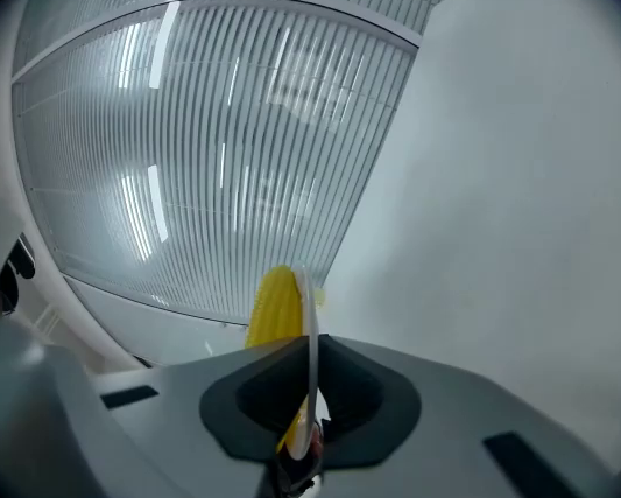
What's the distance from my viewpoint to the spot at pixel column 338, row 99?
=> 31.2 centimetres
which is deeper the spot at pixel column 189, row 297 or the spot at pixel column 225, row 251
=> the spot at pixel column 189, row 297
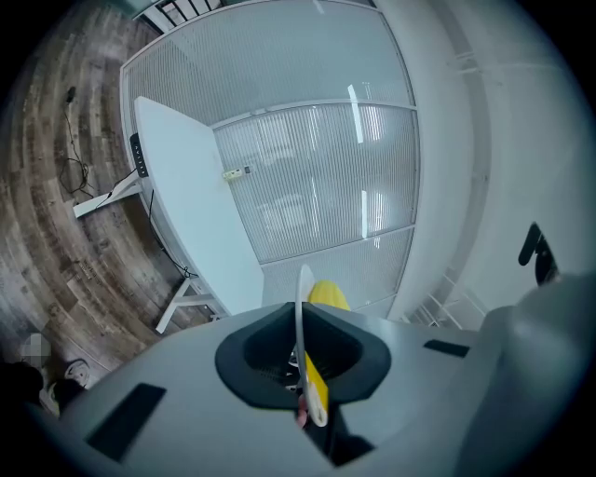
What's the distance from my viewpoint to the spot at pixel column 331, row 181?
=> 95.3 centimetres
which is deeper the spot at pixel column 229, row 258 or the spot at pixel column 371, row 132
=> the spot at pixel column 371, row 132
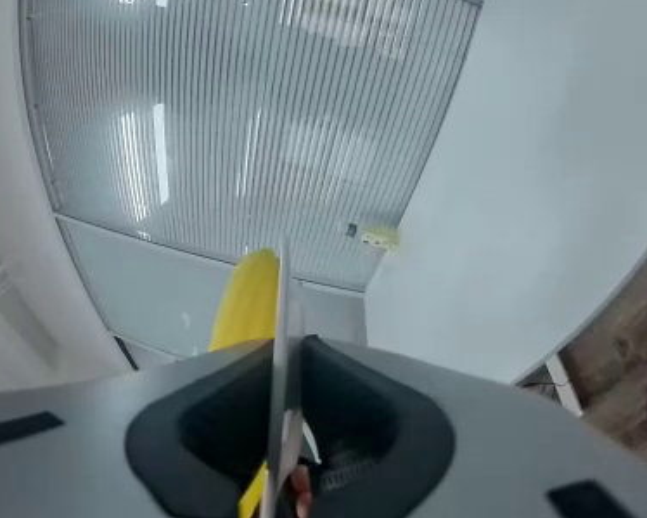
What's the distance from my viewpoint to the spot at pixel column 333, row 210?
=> 86.8 centimetres
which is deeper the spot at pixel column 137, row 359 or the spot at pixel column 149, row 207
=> the spot at pixel column 137, row 359
